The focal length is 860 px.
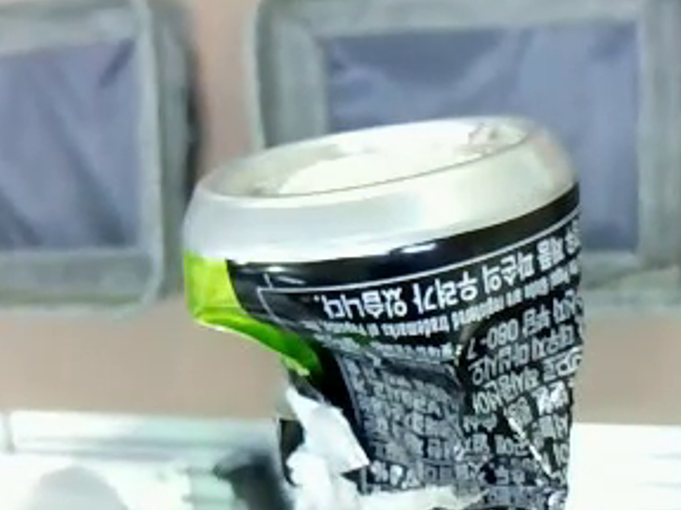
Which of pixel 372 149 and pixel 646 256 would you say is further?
pixel 646 256

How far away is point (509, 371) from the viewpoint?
10.1 centimetres

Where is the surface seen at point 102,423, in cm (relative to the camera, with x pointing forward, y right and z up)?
(83.6, -23.9, -16.5)

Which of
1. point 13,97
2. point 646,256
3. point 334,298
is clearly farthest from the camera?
point 13,97

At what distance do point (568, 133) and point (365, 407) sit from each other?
0.514 m

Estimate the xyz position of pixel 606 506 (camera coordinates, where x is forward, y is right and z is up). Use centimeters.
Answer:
(77.1, 25.3, -23.5)

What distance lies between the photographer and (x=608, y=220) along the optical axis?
58.5cm

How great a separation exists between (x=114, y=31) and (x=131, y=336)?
235 mm

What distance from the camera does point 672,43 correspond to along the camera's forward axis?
549 mm

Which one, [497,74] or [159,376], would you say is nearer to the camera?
[497,74]

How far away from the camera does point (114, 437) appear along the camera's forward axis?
0.834 m

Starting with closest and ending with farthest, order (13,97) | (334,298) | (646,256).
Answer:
(334,298), (646,256), (13,97)

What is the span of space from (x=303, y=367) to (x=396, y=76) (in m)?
0.508

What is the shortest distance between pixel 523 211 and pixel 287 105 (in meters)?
0.506

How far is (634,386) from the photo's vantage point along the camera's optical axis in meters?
0.607

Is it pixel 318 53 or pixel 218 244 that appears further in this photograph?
pixel 318 53

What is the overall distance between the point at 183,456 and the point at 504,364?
2.506 ft

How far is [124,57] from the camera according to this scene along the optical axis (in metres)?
0.620

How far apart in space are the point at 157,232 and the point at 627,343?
0.339 meters

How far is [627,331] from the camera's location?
0.600 m

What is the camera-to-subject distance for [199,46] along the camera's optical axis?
2.022 feet

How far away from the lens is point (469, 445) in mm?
101

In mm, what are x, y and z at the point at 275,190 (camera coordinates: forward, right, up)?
(102, -8, 8)
